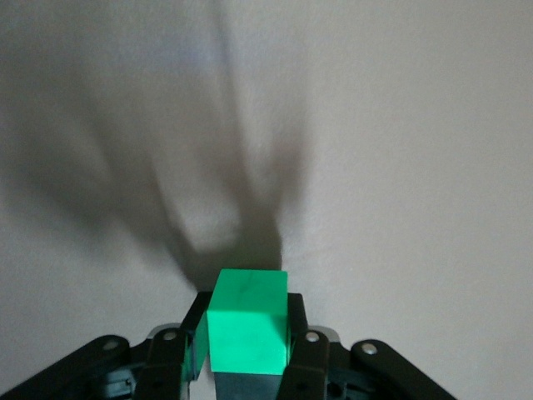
Would a 7.8 cm slot accommodate the green cube @ 246,312 widthwise?
yes
depth of the green cube @ 246,312
Report lengths in cm. Leave out the unit.
13.2
